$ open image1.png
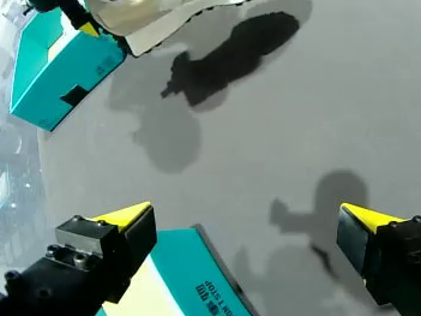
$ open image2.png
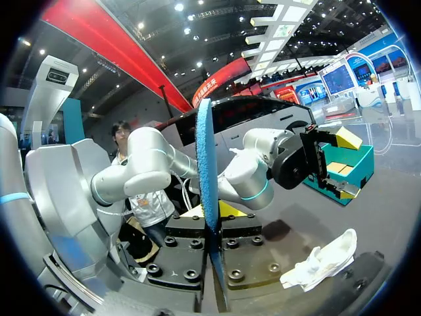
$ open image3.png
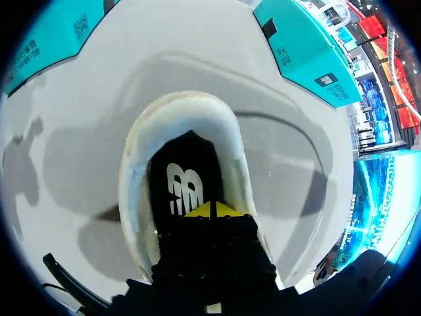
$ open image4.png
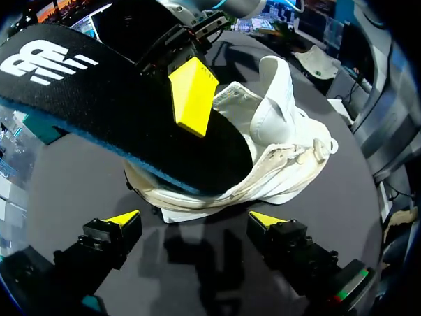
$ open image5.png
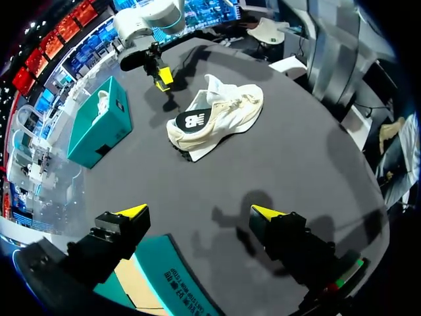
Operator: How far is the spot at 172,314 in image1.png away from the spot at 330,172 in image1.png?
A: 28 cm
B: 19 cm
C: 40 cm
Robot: A
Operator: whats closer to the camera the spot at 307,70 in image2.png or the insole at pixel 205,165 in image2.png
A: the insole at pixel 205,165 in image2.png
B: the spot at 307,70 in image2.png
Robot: A
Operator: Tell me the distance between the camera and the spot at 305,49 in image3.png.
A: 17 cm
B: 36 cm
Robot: A
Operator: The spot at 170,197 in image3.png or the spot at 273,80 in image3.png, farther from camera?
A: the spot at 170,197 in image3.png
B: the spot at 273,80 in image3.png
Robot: B
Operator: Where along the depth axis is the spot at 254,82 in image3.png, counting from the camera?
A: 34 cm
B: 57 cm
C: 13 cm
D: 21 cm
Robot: D
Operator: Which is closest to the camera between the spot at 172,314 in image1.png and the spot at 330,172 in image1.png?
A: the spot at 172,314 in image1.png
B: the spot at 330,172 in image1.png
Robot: A
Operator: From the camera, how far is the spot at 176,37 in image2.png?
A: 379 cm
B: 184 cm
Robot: A
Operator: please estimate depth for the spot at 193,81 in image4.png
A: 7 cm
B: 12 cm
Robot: A
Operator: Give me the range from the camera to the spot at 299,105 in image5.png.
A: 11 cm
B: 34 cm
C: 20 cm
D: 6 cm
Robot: B
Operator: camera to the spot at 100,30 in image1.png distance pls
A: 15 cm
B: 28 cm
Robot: B
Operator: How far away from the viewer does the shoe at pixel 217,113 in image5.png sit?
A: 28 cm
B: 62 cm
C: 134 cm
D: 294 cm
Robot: A
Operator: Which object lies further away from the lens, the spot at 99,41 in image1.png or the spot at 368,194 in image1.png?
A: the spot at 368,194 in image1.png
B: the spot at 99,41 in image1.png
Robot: B
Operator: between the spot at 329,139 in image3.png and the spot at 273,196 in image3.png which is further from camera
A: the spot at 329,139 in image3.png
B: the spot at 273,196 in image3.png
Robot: A
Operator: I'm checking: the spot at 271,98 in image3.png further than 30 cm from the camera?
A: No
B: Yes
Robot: A
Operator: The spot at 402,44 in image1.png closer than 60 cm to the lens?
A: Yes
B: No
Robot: A
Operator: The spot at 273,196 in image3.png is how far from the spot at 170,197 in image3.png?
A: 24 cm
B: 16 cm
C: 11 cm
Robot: B
